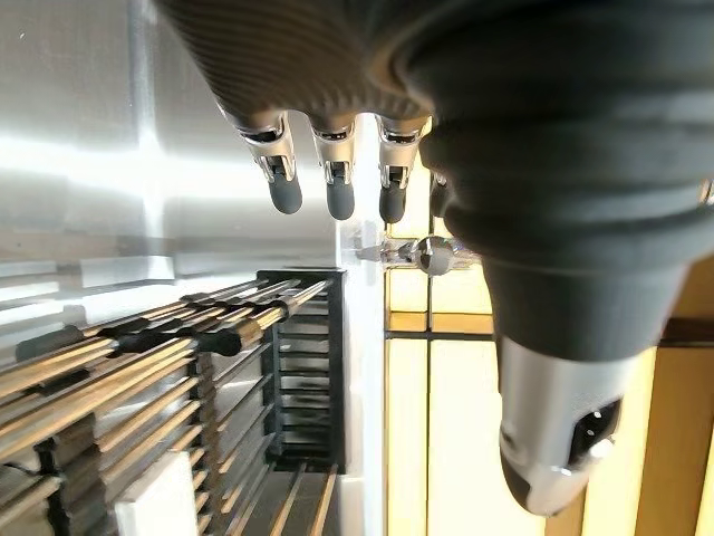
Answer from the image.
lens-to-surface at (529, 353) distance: 2.6 inches
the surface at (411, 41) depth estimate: 2.1 inches
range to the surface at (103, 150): 13.1 inches
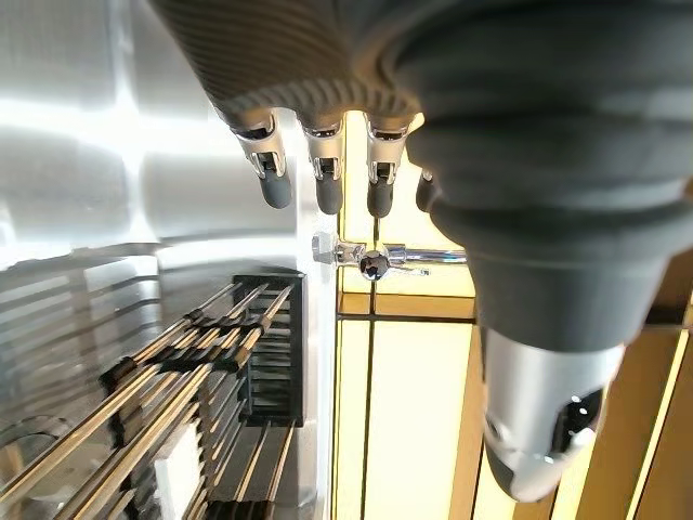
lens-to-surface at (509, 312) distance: 2.5 inches
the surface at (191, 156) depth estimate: 17.1 inches
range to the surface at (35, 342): 12.7 inches
